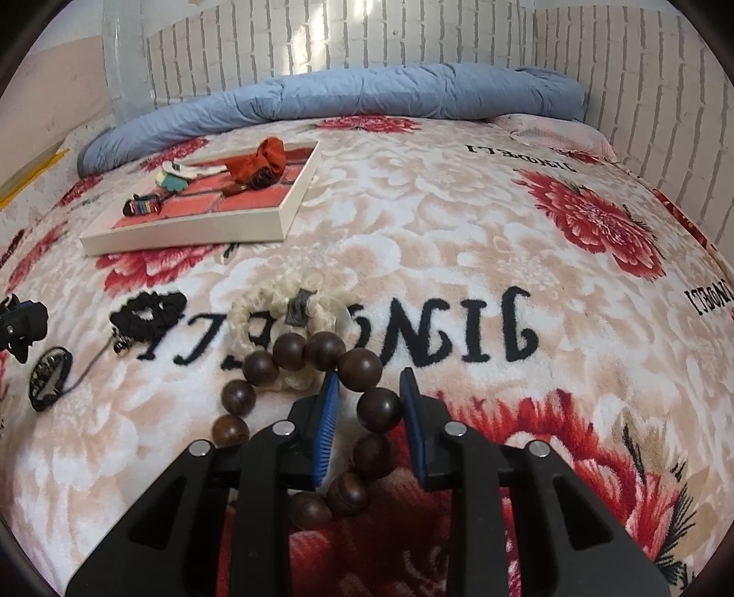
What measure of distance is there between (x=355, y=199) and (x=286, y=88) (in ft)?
2.28

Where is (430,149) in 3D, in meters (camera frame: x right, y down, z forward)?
(0.110, -0.267, 0.438)

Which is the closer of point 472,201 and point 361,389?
point 361,389

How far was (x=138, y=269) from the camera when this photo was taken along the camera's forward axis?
0.753ft

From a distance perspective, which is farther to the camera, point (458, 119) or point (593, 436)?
point (458, 119)

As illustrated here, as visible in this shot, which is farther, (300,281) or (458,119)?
(458,119)

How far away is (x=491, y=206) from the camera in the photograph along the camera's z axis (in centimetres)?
28.8

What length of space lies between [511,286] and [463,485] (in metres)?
0.18

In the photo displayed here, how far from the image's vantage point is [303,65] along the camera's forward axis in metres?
0.87

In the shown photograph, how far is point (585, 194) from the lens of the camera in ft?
1.21

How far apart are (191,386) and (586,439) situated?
0.23m

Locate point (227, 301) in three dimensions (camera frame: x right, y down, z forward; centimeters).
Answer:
(-10.8, 0.0, 19.8)

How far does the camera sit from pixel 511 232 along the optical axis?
0.829 ft

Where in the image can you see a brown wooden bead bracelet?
(367,367)

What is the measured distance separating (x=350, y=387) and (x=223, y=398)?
67 mm

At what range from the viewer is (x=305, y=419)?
83 millimetres

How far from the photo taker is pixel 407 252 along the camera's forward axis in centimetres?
22.6

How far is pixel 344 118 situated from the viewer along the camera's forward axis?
68.0 cm
